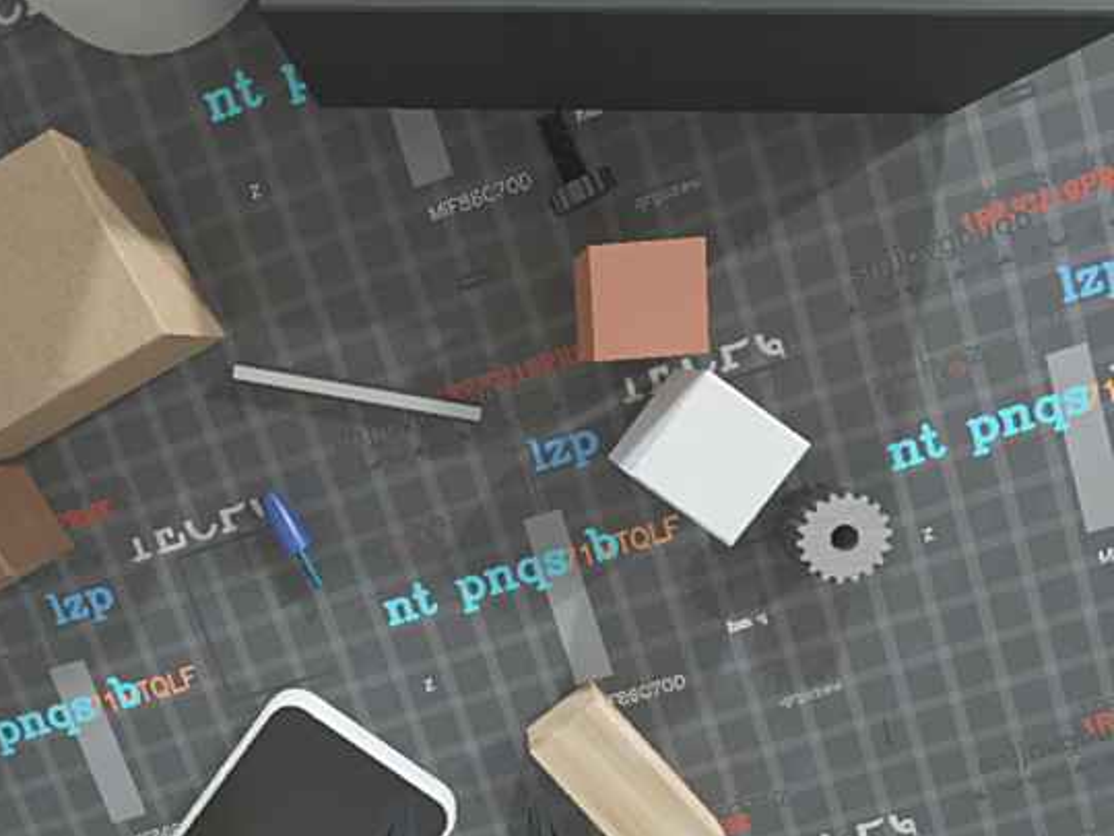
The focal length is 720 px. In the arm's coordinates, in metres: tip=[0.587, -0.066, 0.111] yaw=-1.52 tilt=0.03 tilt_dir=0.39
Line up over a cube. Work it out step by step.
Cube: pixel (708, 451)
Spot straight below the gripper: (473, 612)
Offset right in the picture ≈ 0.063 m
Offset up in the picture ≈ 0.058 m
Picture right, in the arm's axes = (cos(yaw), sin(yaw)) = (cos(-1.52), sin(-1.52)) = (0.051, -0.999)
Picture up, in the arm's axes = (-sin(yaw), cos(yaw)) = (0.999, 0.051)
Move = offset right * picture right + offset up * picture up = 0.063 * (0.051, -0.999) + 0.058 * (0.999, 0.051) = (0.061, -0.060) m
Goal = tip + move = (0.587, -0.066) + (0.061, -0.060) = (0.648, -0.126) m
Distance to move = sqrt(0.061^2 + (-0.060)^2) = 0.086 m
Lined up to begin with (within 0.02 m)? 0.086 >= 0.02, so no
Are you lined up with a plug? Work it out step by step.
Plug: pixel (289, 531)
Spot straight below the gripper: (473, 612)
Offset right in the picture ≈ -0.058 m
Offset up in the picture ≈ 0.030 m
Picture right, in the arm's axes = (cos(yaw), sin(yaw)) = (cos(-1.52), sin(-1.52)) = (0.051, -0.999)
Picture up, in the arm's axes = (-sin(yaw), cos(yaw)) = (0.999, 0.051)
Move = offset right * picture right + offset up * picture up = -0.058 * (0.051, -0.999) + 0.030 * (0.999, 0.051) = (0.027, 0.059) m
Goal = tip + move = (0.587, -0.066) + (0.027, 0.059) = (0.614, -0.007) m
Distance to move = sqrt(0.027^2 + 0.059^2) = 0.065 m
Lined up (within 0.02 m)? 0.065 >= 0.02, so no
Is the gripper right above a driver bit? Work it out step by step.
Driver bit: pixel (357, 391)
Spot straight below the gripper: (473, 612)
Offset right in the picture ≈ -0.035 m
Offset up in the picture ≈ 0.074 m
Picture right, in the arm's axes = (cos(yaw), sin(yaw)) = (cos(-1.52), sin(-1.52)) = (0.051, -0.999)
Picture up, in the arm's axes = (-sin(yaw), cos(yaw)) = (0.999, 0.051)
Move = offset right * picture right + offset up * picture up = -0.035 * (0.051, -0.999) + 0.074 * (0.999, 0.051) = (0.072, 0.039) m
Goal = tip + move = (0.587, -0.066) + (0.072, 0.039) = (0.659, -0.027) m
Distance to move = sqrt(0.072^2 + 0.039^2) = 0.082 m
Lined up (within 0.02 m)? 0.082 >= 0.02, so no
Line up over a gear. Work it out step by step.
Gear: pixel (815, 523)
Spot straight below the gripper: (473, 612)
Offset right in the picture ≈ 0.101 m
Offset up in the picture ≈ 0.034 m
Picture right, in the arm's axes = (cos(yaw), sin(yaw)) = (cos(-1.52), sin(-1.52)) = (0.051, -0.999)
Picture up, in the arm's axes = (-sin(yaw), cos(yaw)) = (0.999, 0.051)
Move = offset right * picture right + offset up * picture up = 0.101 * (0.051, -0.999) + 0.034 * (0.999, 0.051) = (0.039, -0.099) m
Goal = tip + move = (0.587, -0.066) + (0.039, -0.099) = (0.626, -0.165) m
Distance to move = sqrt(0.039^2 + (-0.099)^2) = 0.106 m
Lined up to begin with (within 0.02 m)? 0.106 >= 0.02, so no
